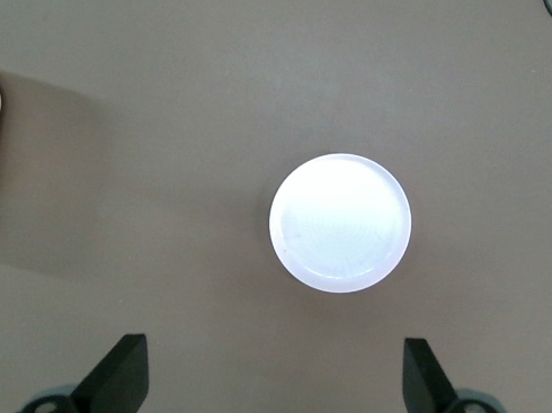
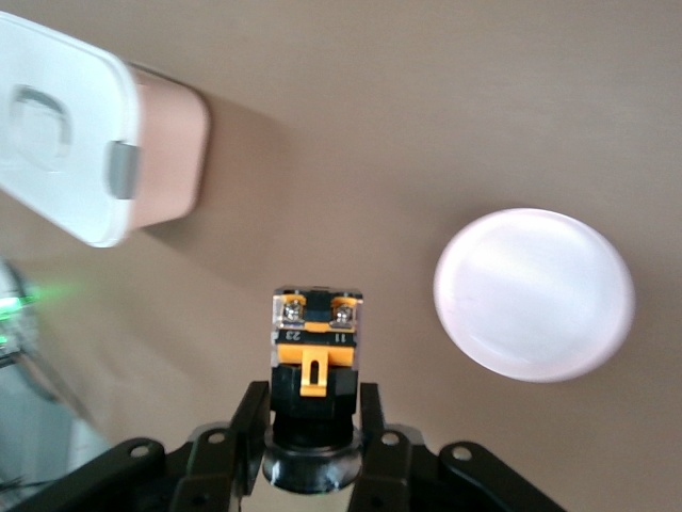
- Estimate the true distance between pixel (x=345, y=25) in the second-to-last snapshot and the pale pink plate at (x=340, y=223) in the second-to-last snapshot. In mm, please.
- 257 mm.
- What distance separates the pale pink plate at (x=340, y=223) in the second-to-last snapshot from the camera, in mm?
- 575 mm.
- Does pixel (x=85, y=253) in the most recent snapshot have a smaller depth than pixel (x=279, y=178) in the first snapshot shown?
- No.
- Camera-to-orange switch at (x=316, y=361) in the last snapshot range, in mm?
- 132 mm.
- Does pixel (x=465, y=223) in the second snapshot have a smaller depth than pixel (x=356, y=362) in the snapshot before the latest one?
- Yes.
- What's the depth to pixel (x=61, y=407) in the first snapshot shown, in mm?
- 112 mm.
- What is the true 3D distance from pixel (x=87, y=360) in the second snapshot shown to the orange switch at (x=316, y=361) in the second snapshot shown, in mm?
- 944 mm.
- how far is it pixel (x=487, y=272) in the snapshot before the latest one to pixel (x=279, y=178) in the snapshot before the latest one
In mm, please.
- 309 mm.
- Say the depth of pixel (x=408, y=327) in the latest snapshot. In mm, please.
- 515 mm.
